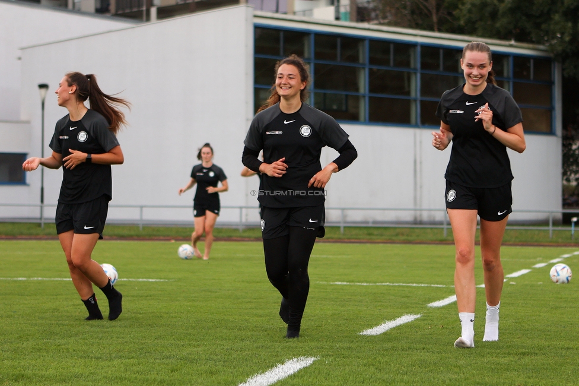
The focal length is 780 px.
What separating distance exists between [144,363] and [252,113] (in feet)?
81.1

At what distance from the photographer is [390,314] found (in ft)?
24.9

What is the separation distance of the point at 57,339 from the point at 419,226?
20148 millimetres

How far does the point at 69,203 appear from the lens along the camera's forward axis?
22.6ft

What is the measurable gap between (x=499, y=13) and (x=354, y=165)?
10.6m

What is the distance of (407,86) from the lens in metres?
33.0

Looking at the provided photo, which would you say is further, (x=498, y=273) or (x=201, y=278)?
(x=201, y=278)

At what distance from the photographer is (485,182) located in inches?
229

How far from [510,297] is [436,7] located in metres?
34.4

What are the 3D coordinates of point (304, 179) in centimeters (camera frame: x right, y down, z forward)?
(12, -11, 604)

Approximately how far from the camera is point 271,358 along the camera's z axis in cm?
518

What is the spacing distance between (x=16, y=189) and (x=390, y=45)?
59.0 feet

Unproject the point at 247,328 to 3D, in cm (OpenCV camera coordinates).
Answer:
(-36, 116, 666)

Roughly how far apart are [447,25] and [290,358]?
38.1m

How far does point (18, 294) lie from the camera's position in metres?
9.12

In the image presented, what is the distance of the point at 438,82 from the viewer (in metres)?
33.5

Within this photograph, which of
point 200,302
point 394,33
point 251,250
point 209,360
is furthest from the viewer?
point 394,33

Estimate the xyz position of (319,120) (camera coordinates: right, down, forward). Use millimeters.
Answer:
(236, -567, 6098)

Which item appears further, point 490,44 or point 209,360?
point 490,44

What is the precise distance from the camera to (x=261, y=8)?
38812 millimetres

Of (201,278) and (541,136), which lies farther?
(541,136)

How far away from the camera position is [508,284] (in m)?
10.7

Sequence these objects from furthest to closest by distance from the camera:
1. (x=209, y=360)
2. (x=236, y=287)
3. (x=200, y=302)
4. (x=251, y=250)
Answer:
(x=251, y=250) → (x=236, y=287) → (x=200, y=302) → (x=209, y=360)
